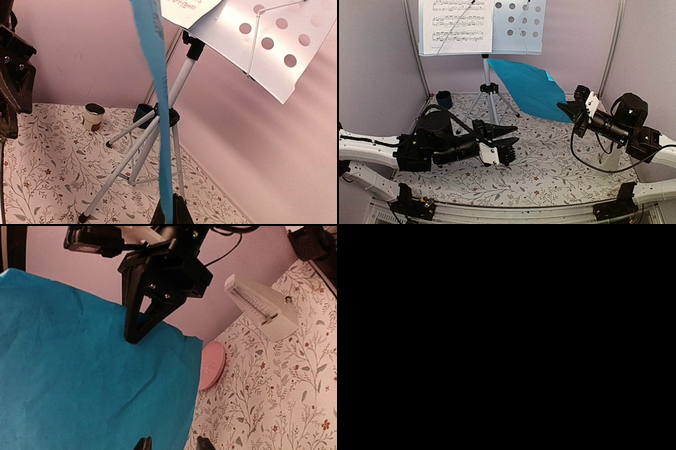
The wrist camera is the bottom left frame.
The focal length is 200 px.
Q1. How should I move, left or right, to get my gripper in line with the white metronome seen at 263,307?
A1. I'm going with right.

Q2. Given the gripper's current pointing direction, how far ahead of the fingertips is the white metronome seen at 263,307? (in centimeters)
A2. Looks like 36.5 centimeters.

